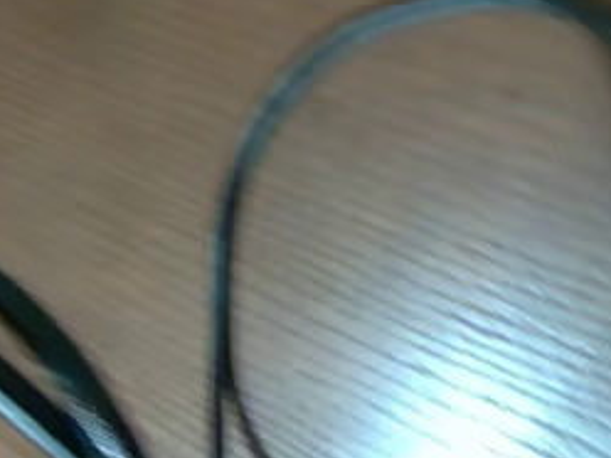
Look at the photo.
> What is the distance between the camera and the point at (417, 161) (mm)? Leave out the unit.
178
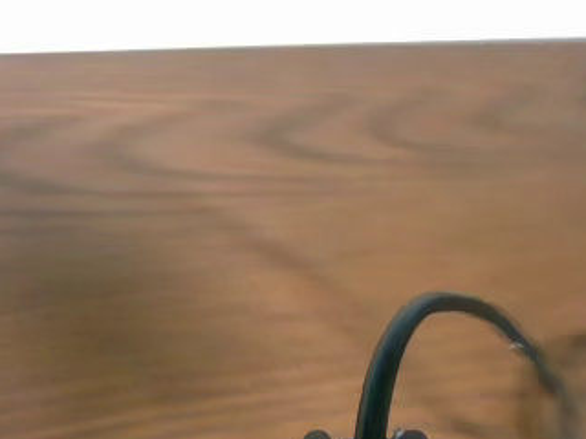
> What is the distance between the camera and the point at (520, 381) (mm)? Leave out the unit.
382
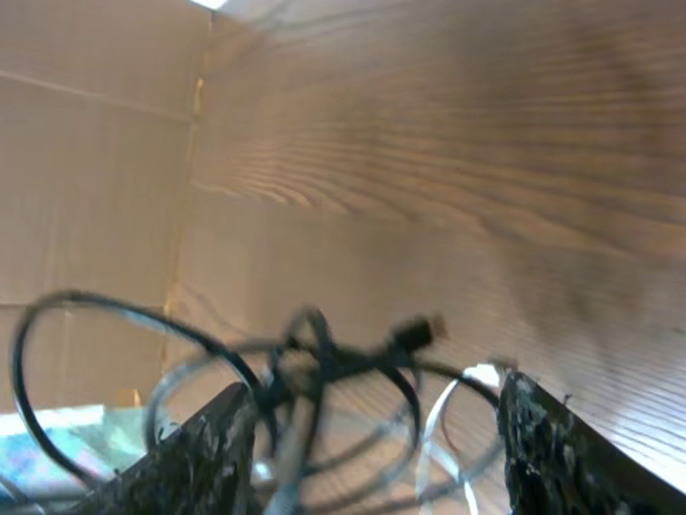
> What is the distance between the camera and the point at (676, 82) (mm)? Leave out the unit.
228
